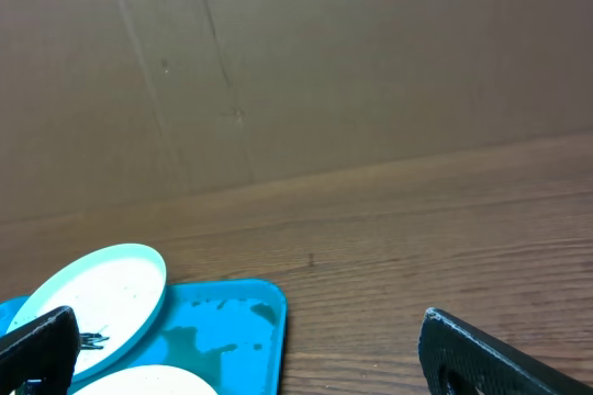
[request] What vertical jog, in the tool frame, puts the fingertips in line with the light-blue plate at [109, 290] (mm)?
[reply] It's 215 millimetres down in the gripper's frame.
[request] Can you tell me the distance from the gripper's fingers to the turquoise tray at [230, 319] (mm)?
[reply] I estimate 280 millimetres.
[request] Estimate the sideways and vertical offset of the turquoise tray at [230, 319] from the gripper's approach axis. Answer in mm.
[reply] Move 19 millimetres left and 192 millimetres down.
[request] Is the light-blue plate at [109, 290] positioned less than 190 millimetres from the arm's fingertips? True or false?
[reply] False.
